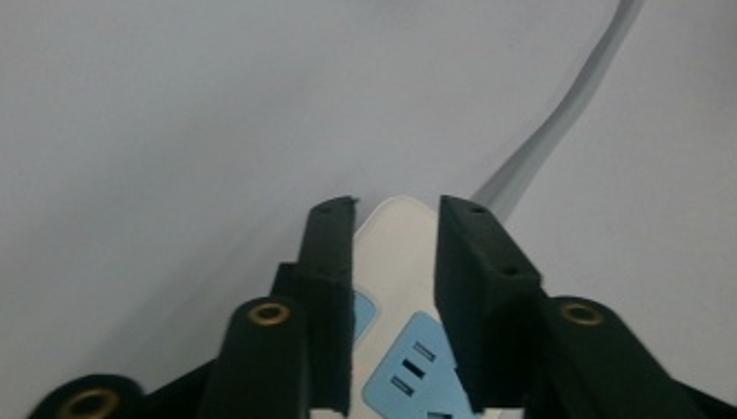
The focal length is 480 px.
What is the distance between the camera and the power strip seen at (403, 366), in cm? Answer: 15.0 cm
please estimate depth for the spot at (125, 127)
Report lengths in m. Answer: 0.197 m
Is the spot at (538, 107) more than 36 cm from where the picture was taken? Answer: no
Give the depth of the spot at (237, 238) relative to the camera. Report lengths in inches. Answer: 7.4 in
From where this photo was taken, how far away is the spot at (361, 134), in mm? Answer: 215 mm
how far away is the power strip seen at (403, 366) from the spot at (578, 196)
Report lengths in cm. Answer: 12.4 cm
